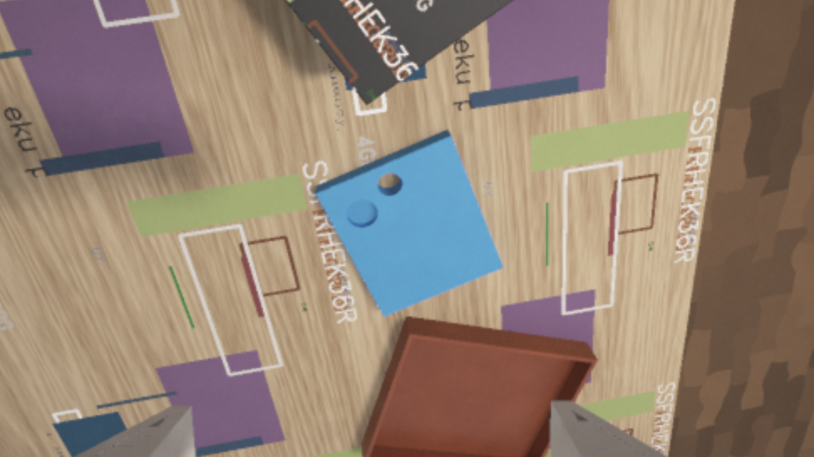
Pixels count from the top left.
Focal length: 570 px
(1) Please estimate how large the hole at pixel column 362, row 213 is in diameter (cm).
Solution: ~2 cm
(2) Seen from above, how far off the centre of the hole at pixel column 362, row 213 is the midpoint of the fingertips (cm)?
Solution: ~5 cm
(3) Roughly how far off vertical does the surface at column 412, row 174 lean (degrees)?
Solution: ~90 deg
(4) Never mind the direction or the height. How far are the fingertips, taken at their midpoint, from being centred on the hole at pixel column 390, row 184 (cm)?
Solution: ~4 cm
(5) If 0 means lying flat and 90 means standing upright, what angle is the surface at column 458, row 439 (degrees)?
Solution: ~0 deg
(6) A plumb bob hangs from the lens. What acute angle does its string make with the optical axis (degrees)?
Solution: ~32 deg
